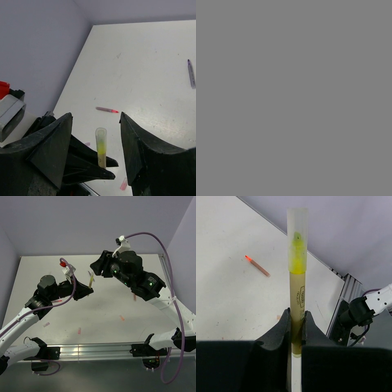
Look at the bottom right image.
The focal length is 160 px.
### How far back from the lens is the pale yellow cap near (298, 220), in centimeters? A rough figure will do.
~9 centimeters

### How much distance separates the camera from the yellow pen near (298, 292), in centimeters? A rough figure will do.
~11 centimeters

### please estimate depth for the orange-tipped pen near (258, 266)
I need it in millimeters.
~555 millimeters

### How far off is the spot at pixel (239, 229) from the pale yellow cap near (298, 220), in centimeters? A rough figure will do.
~60 centimeters

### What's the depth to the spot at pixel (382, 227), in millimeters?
~584 millimeters

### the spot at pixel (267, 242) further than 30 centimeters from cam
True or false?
true

